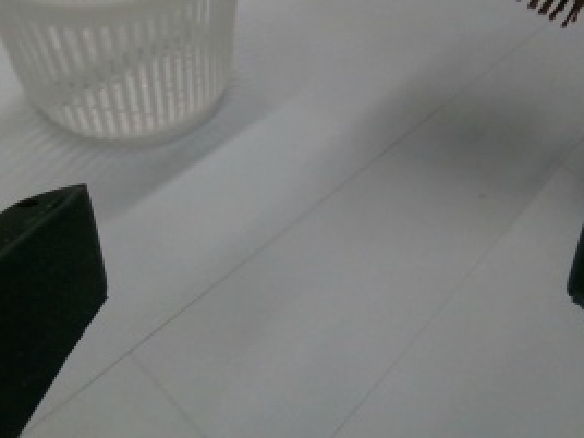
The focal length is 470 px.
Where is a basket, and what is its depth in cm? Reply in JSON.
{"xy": [118, 49], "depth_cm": 21.9}
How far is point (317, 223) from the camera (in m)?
0.276
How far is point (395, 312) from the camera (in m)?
0.256
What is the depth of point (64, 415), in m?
0.199
